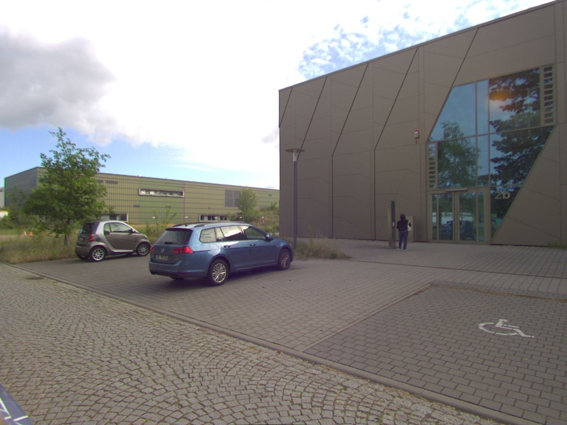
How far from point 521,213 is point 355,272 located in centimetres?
1002

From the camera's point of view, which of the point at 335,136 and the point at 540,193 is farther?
the point at 335,136

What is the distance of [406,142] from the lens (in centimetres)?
1858

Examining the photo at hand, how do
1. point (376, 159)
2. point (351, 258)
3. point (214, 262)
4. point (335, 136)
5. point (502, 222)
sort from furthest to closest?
point (335, 136), point (376, 159), point (502, 222), point (351, 258), point (214, 262)

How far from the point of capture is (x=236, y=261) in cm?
876

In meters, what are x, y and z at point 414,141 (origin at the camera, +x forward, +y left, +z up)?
(18.35, -6.69, 3.56)

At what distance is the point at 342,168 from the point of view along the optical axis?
21.0 metres

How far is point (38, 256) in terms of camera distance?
14.0 m

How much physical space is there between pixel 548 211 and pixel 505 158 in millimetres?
26469

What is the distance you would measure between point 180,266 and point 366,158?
1465 centimetres

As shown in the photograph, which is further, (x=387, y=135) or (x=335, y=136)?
(x=335, y=136)

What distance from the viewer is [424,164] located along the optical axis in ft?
59.0

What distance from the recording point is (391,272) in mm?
9710

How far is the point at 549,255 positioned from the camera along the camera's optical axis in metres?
12.0

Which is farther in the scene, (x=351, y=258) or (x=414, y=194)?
(x=414, y=194)

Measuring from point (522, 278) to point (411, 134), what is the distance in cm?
1134

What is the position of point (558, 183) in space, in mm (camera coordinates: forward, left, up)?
(14586, -11084, 1145)

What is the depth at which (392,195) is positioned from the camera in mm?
19017

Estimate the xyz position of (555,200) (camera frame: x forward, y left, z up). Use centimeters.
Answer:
(1465, -1099, 47)

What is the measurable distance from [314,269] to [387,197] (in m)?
10.4

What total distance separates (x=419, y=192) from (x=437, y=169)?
1357 millimetres

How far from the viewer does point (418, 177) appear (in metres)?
18.1

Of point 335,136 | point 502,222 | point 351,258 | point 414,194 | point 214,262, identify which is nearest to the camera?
point 214,262
